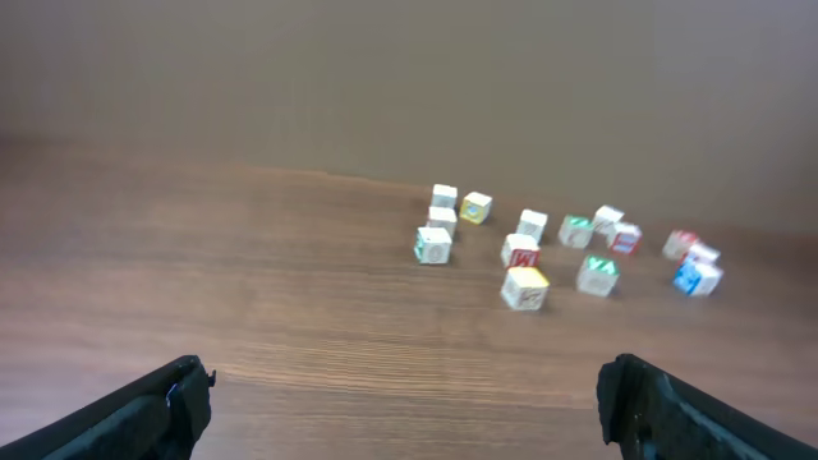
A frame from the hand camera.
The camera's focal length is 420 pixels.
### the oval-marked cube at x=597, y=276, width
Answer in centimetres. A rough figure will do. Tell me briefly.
4 cm

